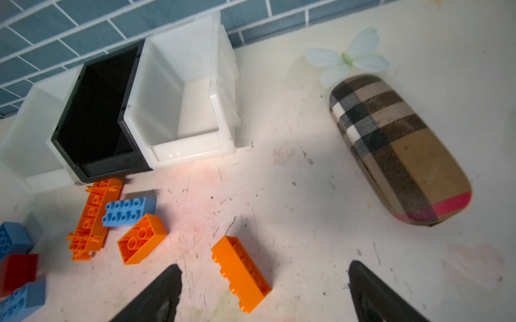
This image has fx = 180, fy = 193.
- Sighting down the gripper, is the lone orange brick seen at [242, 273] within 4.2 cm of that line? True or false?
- false
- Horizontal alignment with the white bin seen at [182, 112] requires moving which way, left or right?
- Hmm, left.
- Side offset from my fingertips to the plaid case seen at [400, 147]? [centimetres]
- From here, 12.9 cm right.
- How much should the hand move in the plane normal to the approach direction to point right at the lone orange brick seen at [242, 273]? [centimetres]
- Shift 1.8 cm left and 7.0 cm down.
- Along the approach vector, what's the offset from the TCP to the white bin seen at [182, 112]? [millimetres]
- 251 mm in the pointing direction.
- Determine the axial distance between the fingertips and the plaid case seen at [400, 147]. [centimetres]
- It's 9.8 cm.
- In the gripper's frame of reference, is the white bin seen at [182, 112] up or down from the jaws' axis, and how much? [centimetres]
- Move the gripper 2.8 cm up.
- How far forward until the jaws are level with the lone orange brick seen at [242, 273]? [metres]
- The lone orange brick seen at [242, 273]: 0.047 m.
